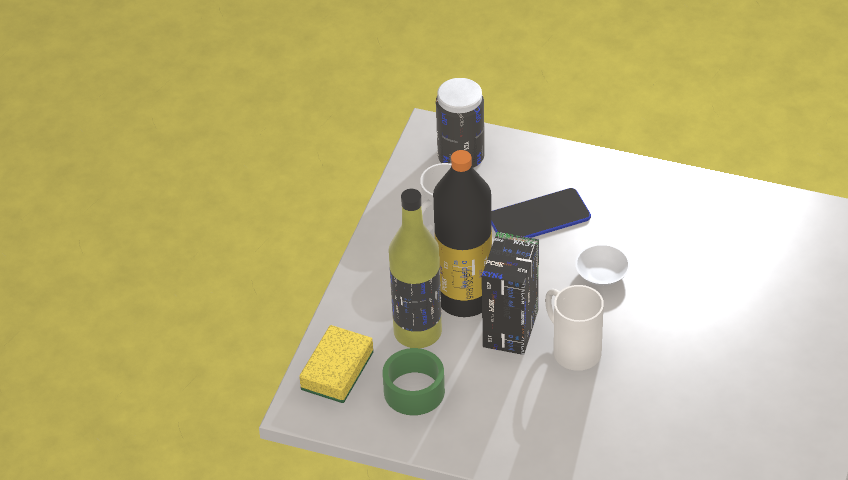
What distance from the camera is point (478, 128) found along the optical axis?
373.7 centimetres

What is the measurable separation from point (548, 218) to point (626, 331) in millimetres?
265

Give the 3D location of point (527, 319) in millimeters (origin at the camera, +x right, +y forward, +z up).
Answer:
(159, 3486, -122)

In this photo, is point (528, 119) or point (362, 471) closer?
point (362, 471)

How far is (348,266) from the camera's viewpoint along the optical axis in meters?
3.65

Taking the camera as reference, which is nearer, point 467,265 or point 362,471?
point 467,265

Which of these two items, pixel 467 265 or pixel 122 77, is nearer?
pixel 467 265

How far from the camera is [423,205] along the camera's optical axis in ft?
11.88

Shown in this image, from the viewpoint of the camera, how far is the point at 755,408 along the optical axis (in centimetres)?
343.0

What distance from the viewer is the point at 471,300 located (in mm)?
3546

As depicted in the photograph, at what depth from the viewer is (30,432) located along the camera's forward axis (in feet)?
14.79

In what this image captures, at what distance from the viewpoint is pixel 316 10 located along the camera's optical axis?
5.36 meters

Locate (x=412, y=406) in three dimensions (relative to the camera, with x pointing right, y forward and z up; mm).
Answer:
(-17, 3425, -251)

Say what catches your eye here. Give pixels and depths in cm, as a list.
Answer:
- jar [460,120]: 370.5 cm
- phone [541,214]: 371.0 cm

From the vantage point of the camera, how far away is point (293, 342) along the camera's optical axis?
15.254ft

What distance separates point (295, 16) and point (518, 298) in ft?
6.77

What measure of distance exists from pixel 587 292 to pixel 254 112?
181.3 cm

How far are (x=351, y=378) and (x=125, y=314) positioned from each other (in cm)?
135.5
